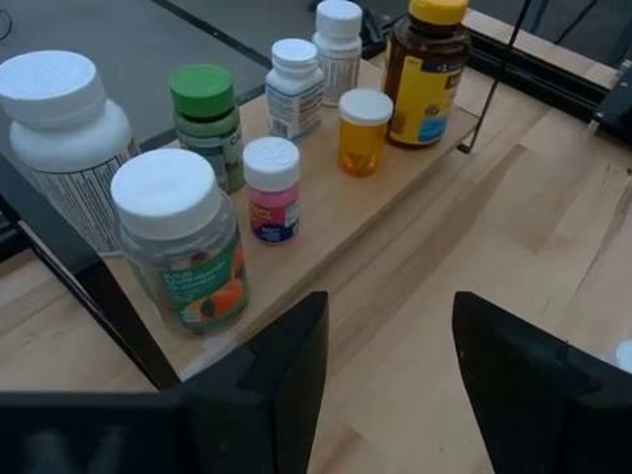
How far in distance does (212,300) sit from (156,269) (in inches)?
1.68

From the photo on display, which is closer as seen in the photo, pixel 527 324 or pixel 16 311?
pixel 527 324

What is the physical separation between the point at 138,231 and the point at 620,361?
0.997 feet

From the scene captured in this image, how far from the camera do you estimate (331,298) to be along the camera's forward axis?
1.203 ft

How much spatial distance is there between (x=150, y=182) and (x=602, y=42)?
309.0cm

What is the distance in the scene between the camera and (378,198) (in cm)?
38.1

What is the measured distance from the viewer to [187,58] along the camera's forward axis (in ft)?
7.11

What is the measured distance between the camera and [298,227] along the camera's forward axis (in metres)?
0.34

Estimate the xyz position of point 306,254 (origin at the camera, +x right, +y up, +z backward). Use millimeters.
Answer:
(-7, -14, -341)

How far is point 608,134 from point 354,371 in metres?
0.48

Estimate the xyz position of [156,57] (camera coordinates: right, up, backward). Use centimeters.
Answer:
(-77.3, 87.5, -215.9)

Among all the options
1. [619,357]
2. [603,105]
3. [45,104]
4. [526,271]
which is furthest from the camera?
[603,105]

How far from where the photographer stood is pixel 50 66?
0.26 metres

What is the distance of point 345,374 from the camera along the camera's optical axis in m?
0.33

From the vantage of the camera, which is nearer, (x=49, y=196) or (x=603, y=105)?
(x=49, y=196)

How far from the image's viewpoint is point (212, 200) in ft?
0.74

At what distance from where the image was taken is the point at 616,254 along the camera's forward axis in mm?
406

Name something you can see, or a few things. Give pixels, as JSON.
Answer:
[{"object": "yellow cap", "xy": [439, 11]}]
